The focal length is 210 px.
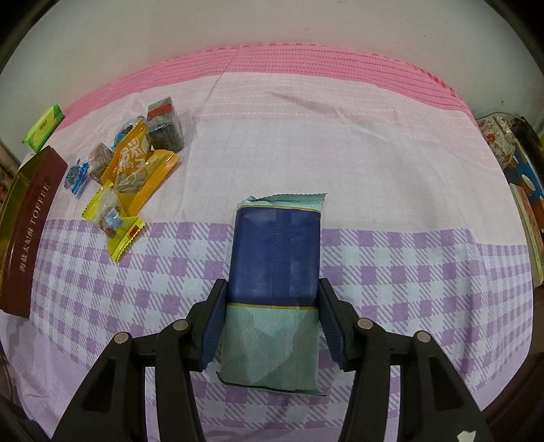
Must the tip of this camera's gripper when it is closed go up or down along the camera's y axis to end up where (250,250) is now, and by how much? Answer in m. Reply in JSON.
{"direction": "up", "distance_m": 0.026}

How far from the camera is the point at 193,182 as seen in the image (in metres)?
0.158

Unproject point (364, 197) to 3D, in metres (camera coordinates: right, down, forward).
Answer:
(0.072, -0.026, 0.149)

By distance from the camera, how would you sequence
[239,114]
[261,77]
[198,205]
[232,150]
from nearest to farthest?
[198,205]
[232,150]
[239,114]
[261,77]

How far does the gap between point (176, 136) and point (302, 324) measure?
0.179 meters

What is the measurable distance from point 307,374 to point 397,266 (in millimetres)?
94

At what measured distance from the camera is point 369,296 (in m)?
0.120

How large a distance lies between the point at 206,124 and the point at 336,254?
175 mm

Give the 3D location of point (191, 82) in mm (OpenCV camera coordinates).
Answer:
(-119, -222, 238)

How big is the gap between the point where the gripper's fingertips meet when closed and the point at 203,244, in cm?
5.5

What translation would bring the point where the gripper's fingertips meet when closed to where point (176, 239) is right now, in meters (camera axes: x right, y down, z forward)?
(-0.068, -0.031, 0.010)

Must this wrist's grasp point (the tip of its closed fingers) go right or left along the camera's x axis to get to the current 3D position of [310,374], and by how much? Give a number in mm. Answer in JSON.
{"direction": "right", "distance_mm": 20}

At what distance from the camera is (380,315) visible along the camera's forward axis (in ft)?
0.377

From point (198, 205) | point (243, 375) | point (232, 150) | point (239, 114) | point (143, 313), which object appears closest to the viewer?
point (243, 375)

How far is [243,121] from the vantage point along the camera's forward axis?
18.7 cm

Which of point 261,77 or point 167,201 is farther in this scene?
point 261,77

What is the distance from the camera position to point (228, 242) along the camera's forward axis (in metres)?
0.137

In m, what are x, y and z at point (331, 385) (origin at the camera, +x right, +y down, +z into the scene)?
(0.036, 0.093, 0.099)

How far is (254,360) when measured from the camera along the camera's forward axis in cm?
9.2

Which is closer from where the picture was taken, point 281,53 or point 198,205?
point 198,205

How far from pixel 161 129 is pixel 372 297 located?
20.8 centimetres

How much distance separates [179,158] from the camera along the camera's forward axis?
161mm

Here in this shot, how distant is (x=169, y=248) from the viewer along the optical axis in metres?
0.137

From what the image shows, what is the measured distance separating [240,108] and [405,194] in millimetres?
184

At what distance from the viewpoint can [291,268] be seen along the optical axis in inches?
4.38

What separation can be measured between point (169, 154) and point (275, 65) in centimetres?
23.2

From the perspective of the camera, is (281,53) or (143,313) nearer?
(143,313)
